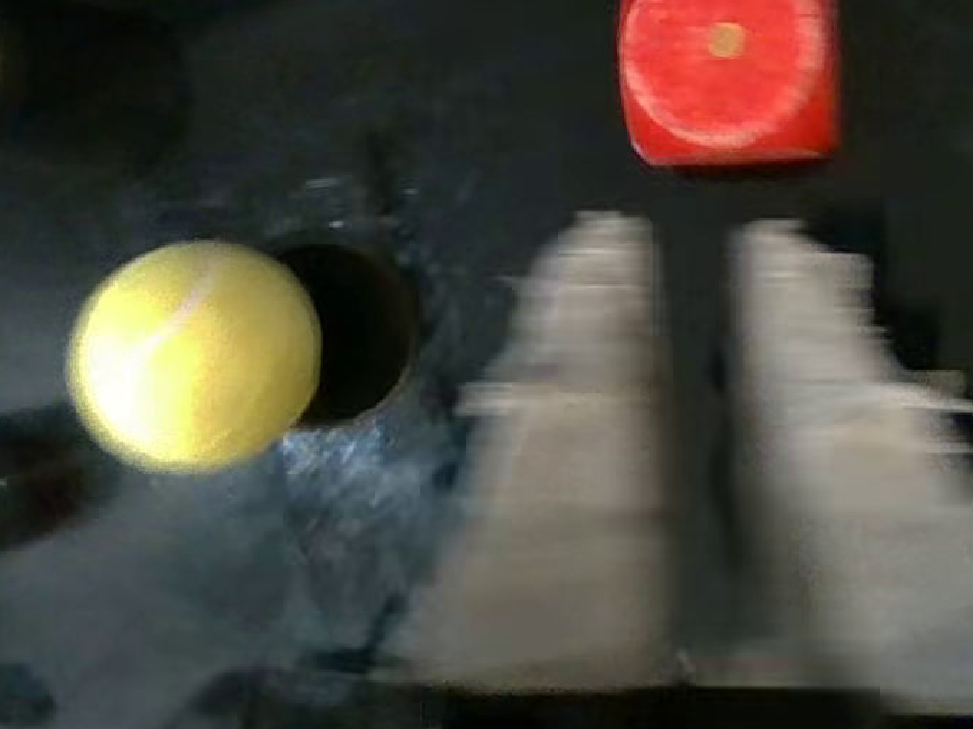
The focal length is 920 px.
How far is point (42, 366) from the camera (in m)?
0.334
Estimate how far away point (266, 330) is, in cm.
26.0
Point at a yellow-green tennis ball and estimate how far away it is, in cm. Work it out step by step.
Position in the image: (193, 346)
Edge pixels: (193, 241), (193, 471)
Size in pixels = 471 - 241 = 230 px
True size ≈ 6.5 cm
Distance = focal length · true size / size in pixels = 920 · 6.5 / 230 = 26.0 cm
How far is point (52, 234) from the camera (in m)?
0.331
